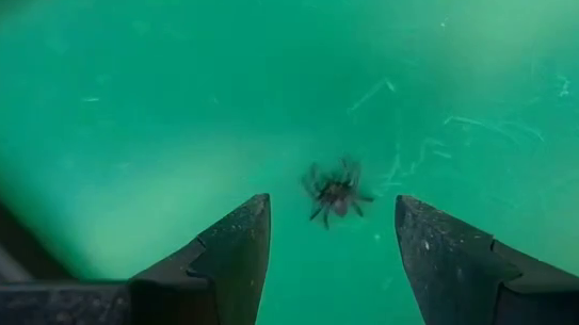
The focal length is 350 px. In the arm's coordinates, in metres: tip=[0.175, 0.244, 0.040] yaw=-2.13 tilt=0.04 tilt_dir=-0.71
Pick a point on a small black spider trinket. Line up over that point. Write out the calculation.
Small black spider trinket: pixel (334, 189)
Spot straight below the gripper: (325, 162)
Error right in the picture ≈ 0.004 m
Error up in the picture ≈ -0.013 m
Picture right, in the arm's axes = (cos(yaw), sin(yaw)) = (cos(-2.13), sin(-2.13)) = (-0.531, -0.848)
Picture up, in the arm's axes = (-sin(yaw), cos(yaw)) = (0.848, -0.531)
Move = error right × picture right + error up × picture up = 0.004 × (-0.531, -0.848) + (-0.013) × (0.848, -0.531) = (-0.013, 0.004) m
New position = tip + move = (0.175, 0.244) + (-0.013, 0.004) = (0.162, 0.248) m
Length of the move = √((-0.013)² + 0.004²) = 0.014 m
Lined up before moving (within 0.02 m)? 0.014 < 0.02, so yes
